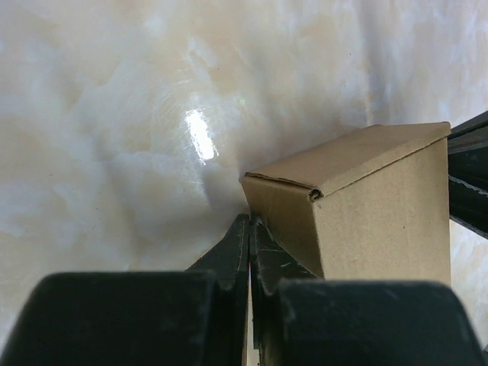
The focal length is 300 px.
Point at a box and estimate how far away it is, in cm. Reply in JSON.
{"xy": [356, 205], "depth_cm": 11.8}
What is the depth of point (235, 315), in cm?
5.4
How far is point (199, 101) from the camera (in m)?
0.131
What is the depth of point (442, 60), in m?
0.222
